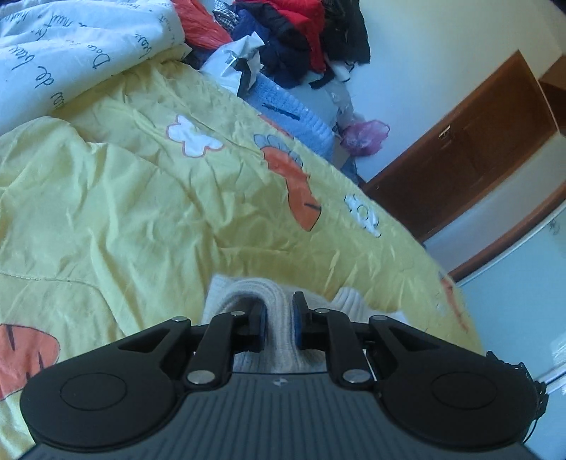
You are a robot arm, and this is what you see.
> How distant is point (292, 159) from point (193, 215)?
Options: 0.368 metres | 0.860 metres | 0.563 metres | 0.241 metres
0.241 metres
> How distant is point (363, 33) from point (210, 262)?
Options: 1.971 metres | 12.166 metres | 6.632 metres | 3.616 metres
1.971 metres
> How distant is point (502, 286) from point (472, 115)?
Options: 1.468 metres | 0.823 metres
1.468 metres
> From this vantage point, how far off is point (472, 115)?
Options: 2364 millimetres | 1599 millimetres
1599 millimetres
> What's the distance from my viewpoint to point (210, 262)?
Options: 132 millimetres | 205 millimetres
205 millimetres
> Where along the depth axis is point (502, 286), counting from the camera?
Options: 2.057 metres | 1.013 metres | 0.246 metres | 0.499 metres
1.013 metres
